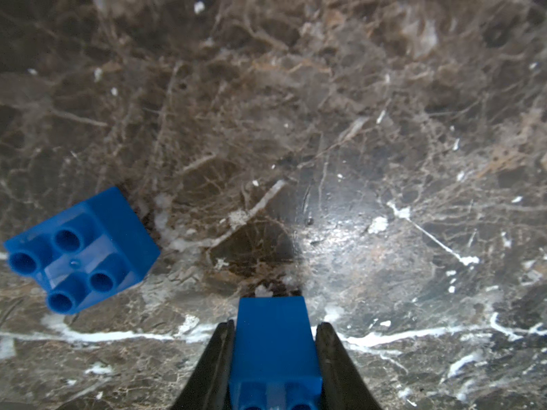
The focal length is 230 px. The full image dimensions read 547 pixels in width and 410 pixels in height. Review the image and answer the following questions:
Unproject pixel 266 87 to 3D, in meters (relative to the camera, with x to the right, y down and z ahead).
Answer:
(-0.003, -0.040, 0.084)

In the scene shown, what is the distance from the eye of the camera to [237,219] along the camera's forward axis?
99 mm

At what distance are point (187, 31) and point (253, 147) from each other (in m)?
0.041

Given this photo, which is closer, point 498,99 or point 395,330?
point 498,99

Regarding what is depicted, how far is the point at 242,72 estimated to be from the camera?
8.2 centimetres

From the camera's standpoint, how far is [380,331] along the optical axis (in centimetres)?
12.8

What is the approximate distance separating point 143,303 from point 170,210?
0.047 metres

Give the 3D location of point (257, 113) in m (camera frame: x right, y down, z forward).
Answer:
(-0.006, -0.032, 0.087)

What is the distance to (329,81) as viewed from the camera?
0.085m

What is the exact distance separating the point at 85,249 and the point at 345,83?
107mm

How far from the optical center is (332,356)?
0.074m

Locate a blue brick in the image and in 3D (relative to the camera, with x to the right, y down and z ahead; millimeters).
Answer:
(273, 354), at (0, 50, 82)

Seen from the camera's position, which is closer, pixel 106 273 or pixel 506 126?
pixel 106 273

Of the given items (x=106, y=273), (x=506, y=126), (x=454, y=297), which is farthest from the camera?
(x=454, y=297)

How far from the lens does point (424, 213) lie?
107 mm

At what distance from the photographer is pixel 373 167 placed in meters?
0.098

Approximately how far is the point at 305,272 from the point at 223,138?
2.70 inches

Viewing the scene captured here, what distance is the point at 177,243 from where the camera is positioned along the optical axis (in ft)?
0.329
